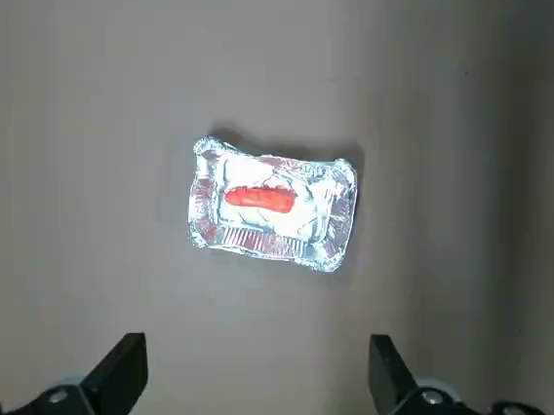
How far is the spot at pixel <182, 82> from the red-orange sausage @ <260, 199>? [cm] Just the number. 19.4
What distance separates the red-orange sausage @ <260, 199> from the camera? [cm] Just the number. 52.8
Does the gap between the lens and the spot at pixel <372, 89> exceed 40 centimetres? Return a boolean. True
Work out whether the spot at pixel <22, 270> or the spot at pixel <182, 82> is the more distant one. spot at pixel <22, 270>
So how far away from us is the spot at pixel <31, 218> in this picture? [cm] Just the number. 58.7
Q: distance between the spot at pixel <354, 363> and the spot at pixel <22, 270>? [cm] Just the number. 55.7
